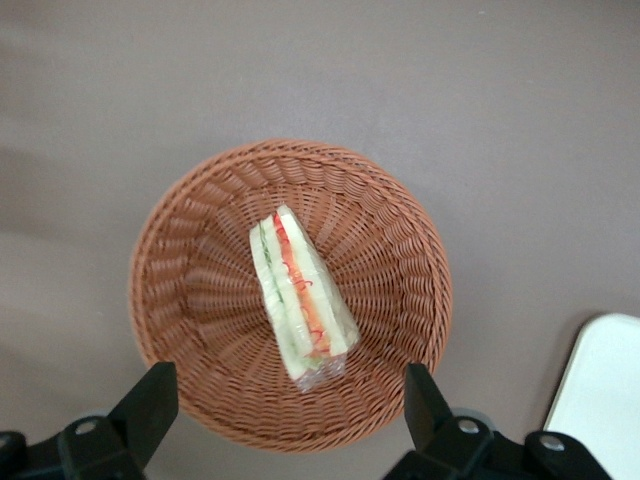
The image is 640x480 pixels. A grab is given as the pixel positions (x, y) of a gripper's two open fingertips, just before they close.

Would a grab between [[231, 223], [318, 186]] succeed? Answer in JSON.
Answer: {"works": false, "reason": "slips"}

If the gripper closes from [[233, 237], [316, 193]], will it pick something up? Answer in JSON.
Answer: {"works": false, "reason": "slips"}

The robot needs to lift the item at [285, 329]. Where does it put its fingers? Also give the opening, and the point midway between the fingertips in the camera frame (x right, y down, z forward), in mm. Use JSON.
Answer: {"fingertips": [[258, 335], [352, 292]], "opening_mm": 82, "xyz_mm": [-14, 54, 304]}

